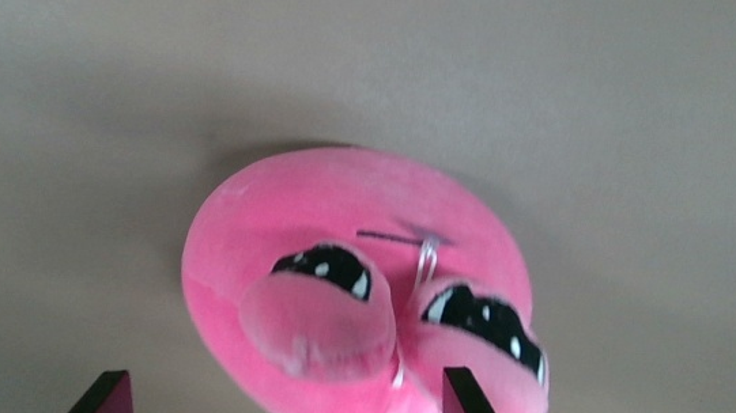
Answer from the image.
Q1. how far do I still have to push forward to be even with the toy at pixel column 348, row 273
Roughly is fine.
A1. 0.02 m

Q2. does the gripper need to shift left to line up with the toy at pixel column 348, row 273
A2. no

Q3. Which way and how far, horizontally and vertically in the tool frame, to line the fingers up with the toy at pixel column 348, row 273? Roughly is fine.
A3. 0.02 m right and 0.03 m up

